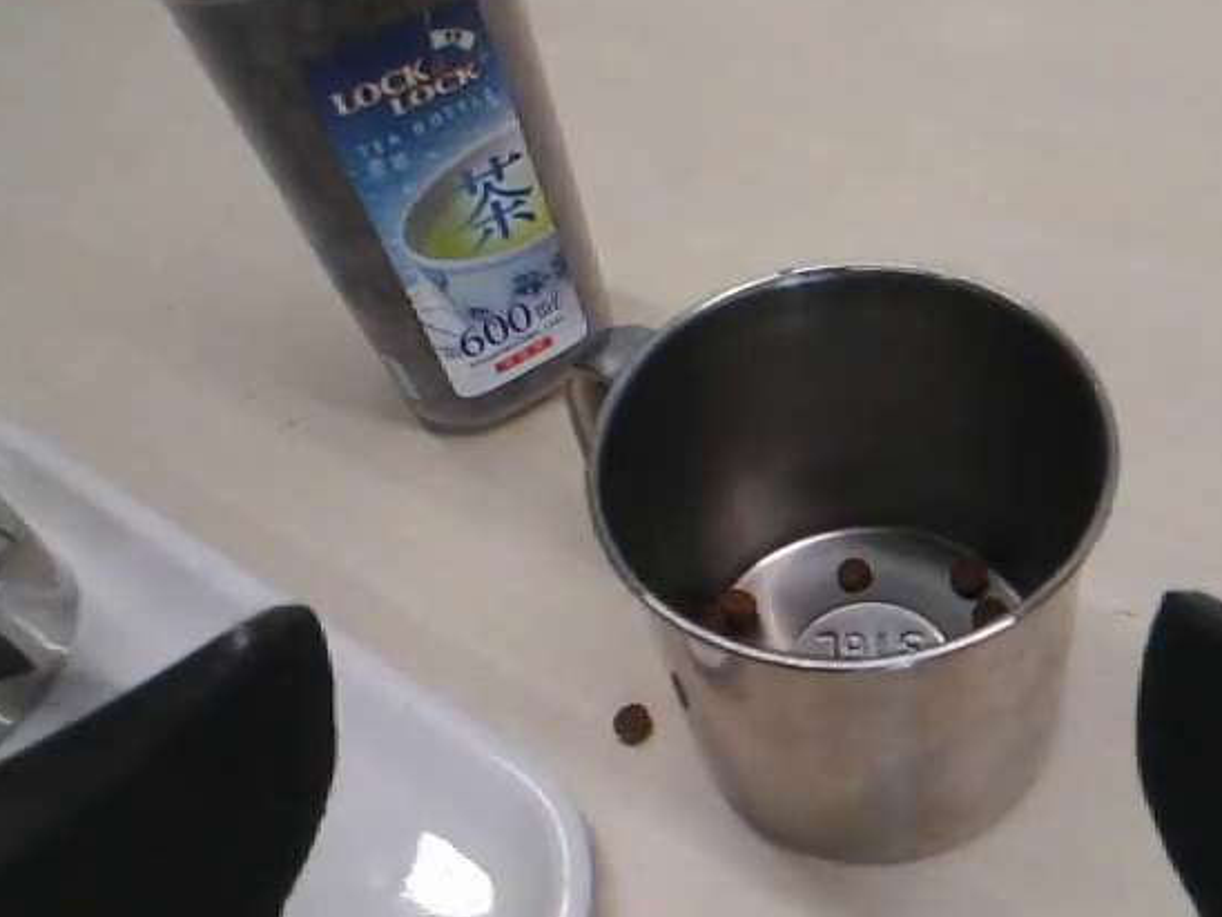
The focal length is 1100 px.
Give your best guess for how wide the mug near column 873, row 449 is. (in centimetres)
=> Around 7.0 cm.
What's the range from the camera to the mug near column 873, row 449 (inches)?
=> Around 8.8 in.
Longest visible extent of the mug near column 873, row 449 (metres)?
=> Around 0.107 m.
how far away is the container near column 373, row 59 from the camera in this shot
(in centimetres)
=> Around 21.6 cm.
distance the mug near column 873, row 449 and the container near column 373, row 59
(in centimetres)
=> Around 12.5 cm.
